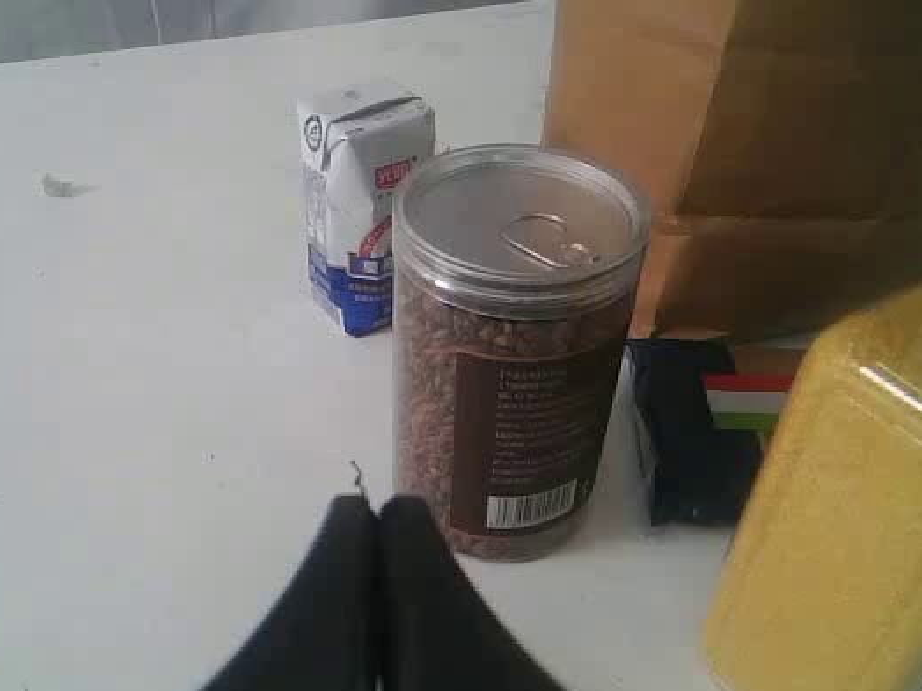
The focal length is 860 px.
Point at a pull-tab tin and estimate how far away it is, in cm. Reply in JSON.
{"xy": [519, 357], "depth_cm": 24.0}
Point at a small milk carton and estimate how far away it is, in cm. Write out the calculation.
Location: (361, 199)
Edge pixels: (365, 87), (373, 333)
Apparent span = √((373 - 365)² + (333 - 87)²) = 246 px
Physical span ≈ 10.9 cm
Depth = focal length × physical span / apparent span = 860 × 10.9 / 246 = 38.1 cm
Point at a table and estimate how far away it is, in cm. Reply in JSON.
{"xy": [73, 438], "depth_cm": 35.0}
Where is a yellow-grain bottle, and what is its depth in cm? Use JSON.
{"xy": [836, 544], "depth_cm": 20.5}
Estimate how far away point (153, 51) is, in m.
0.67
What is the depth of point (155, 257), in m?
0.45
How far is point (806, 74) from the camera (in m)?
0.29
